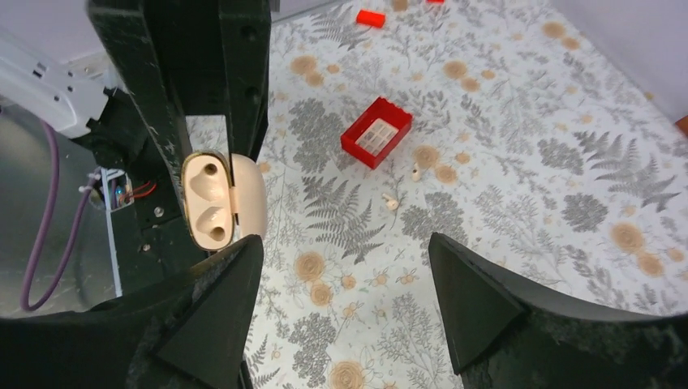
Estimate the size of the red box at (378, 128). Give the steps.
Physical size ≈ 10.5 cm
Edges: (353, 156), (398, 107)
Apparent size = √((398 - 353)² + (156 - 107)²) = 67 px
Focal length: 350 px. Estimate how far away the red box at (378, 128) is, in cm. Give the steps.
Depth = focal length · physical size / apparent size = 350 · 10.5 / 67 = 54.9 cm
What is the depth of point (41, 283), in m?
0.492
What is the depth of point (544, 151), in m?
0.525
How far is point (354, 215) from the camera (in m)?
0.504
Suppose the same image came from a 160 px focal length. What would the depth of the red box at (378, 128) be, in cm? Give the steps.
Depth = focal length · physical size / apparent size = 160 · 10.5 / 67 = 25.1 cm
